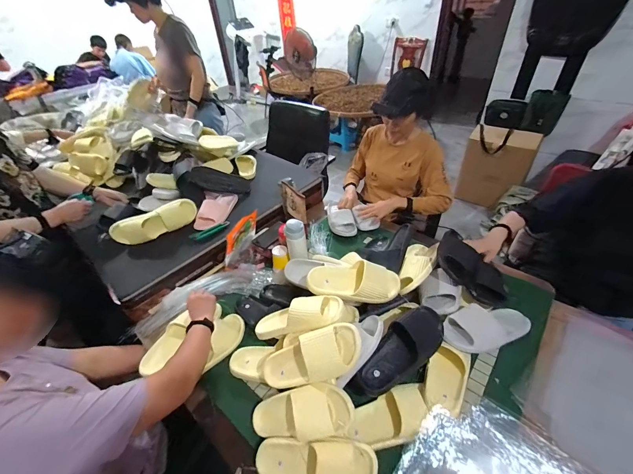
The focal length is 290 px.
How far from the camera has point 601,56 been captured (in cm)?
148.0

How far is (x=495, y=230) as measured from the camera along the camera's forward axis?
35.05 inches

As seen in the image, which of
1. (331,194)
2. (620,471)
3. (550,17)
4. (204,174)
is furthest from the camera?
(331,194)

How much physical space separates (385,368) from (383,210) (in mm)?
663

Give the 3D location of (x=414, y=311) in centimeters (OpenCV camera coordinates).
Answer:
(24.7, 18.9, 72.5)

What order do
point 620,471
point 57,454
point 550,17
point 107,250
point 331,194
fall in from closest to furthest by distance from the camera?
point 57,454
point 620,471
point 107,250
point 550,17
point 331,194

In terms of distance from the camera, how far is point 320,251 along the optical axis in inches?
42.28

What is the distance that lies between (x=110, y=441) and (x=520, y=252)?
1345 millimetres

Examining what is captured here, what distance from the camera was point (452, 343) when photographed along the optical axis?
2.408 feet

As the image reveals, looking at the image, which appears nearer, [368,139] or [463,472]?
[463,472]

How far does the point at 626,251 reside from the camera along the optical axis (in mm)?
863

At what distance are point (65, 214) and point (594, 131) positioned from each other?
2.506 metres

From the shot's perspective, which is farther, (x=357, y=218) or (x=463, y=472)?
(x=357, y=218)

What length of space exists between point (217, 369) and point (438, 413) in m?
0.548

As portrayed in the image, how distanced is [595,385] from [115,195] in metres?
1.732

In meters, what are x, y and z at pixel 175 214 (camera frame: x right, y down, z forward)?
(-0.510, -0.080, 1.039)

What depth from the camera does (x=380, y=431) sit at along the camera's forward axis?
62.7cm

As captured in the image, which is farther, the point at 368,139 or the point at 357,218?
the point at 368,139

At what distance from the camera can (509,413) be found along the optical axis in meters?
0.632

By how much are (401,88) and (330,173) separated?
171.9 cm

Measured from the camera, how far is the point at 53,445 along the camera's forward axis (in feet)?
1.424

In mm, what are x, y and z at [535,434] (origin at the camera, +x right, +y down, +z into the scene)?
(458, 415, 603)

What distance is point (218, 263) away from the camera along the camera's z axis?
1061 mm
